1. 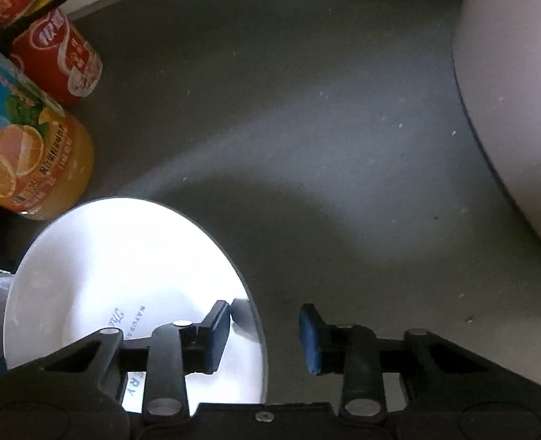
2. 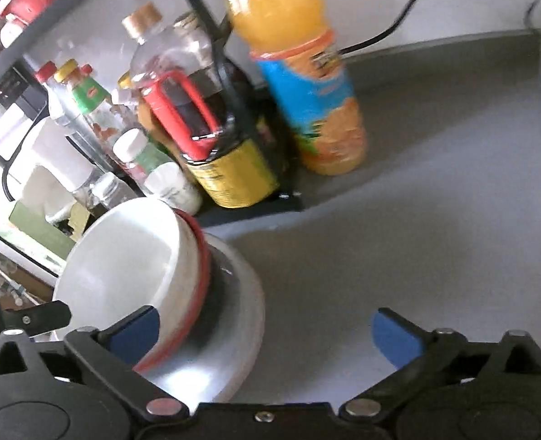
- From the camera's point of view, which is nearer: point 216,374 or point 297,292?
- point 216,374
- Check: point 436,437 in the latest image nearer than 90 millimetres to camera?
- yes
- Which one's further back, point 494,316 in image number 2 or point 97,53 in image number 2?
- point 97,53 in image number 2
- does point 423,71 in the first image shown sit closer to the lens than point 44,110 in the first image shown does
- no
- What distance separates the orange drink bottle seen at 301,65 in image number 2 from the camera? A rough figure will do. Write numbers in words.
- two hundred seventy-four millimetres
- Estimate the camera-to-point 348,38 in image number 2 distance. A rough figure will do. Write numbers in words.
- four hundred eighteen millimetres
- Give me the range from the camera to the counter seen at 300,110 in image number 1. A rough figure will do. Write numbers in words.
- two hundred fourteen millimetres
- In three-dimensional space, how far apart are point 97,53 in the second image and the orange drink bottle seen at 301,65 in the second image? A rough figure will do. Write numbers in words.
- three hundred sixty-five millimetres
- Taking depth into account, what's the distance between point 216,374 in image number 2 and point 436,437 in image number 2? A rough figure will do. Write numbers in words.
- two hundred fifty-two millimetres
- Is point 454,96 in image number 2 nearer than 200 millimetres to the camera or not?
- no
